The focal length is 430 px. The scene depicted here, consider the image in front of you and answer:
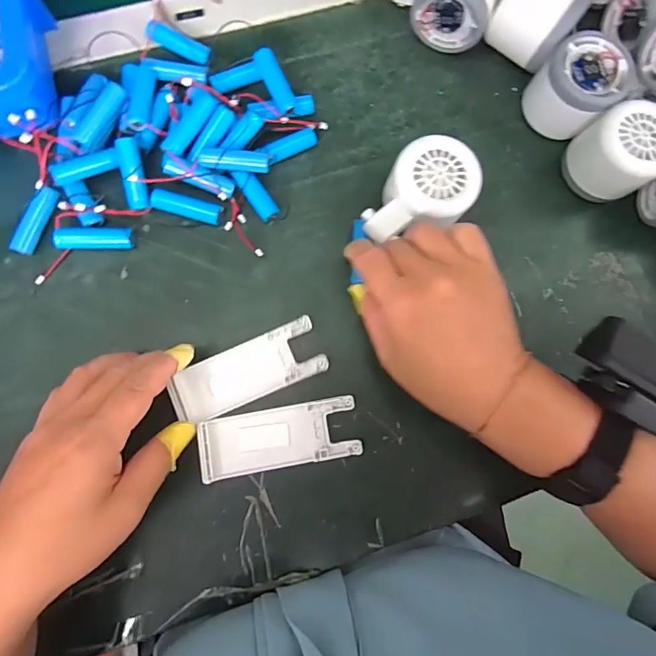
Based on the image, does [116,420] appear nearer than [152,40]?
Yes

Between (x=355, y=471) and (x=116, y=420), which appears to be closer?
(x=116, y=420)

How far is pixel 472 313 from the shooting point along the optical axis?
240 millimetres

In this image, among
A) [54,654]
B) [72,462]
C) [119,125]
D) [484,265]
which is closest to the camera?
[72,462]

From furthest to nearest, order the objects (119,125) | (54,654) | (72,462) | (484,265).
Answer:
1. (119,125)
2. (54,654)
3. (484,265)
4. (72,462)

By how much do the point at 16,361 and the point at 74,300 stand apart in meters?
0.055

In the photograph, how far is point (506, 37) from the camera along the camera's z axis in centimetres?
32.7

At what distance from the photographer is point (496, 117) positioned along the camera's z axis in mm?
338

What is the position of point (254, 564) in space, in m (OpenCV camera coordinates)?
(-0.049, 0.155, 0.299)

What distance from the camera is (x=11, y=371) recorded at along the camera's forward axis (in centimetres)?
30.4

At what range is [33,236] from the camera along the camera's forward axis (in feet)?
0.988

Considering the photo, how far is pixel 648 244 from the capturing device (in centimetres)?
32.8

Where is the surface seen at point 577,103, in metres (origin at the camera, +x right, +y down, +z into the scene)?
(0.177, -0.160, 0.293)

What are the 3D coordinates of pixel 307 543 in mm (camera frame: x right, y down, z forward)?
(-14, 142, 301)

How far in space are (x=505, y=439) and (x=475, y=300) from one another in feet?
0.254

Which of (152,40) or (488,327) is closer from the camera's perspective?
(488,327)

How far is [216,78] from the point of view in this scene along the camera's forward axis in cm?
31.2

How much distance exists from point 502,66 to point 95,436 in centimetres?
39.7

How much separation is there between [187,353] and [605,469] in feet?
0.815

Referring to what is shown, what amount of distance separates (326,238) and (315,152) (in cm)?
7.1

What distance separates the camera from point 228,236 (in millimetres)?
318

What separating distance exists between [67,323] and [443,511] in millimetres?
298

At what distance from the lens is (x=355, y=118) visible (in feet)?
1.091
